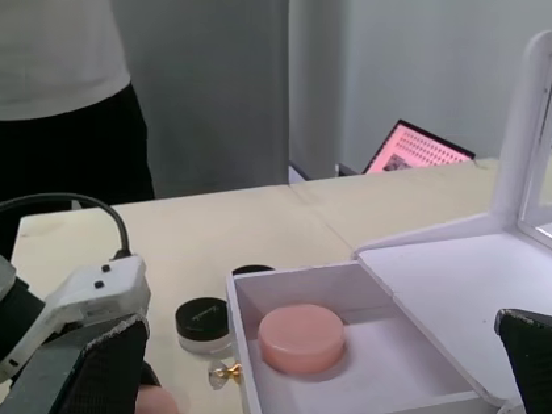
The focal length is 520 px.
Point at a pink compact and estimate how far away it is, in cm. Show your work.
Position in the image: (301, 338)
Edges: (259, 339), (345, 339)
Span in the image = 345 − 259 = 86 px
Actual span ≈ 5.1 cm
Depth = focal length × actual span / span in the image = 520 × 5.1 / 86 = 30.8 cm
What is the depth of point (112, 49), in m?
0.92
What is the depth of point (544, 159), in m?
0.34
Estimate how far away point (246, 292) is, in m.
0.33
